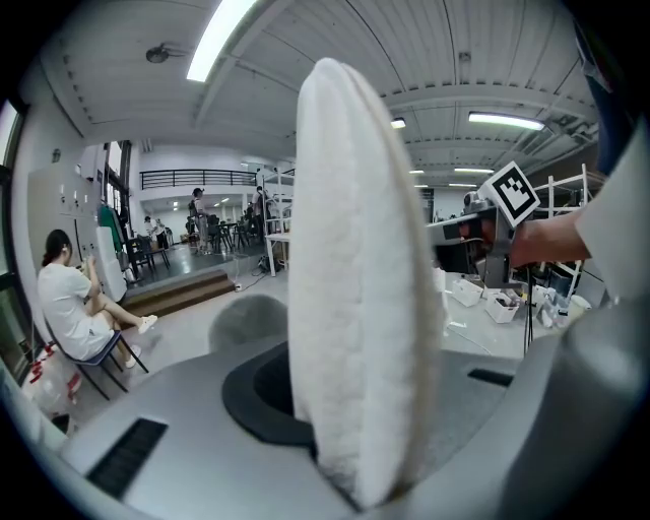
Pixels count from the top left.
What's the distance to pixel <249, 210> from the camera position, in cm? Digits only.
413
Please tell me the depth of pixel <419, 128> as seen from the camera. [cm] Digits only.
224
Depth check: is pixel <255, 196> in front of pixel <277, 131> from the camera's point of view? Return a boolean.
false
